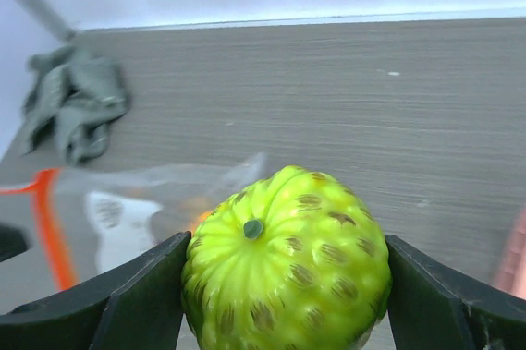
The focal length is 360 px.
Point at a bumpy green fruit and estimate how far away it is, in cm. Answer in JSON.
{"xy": [286, 277], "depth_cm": 10.5}
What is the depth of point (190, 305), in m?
0.119
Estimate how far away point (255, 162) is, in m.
0.535
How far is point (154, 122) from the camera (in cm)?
62.3
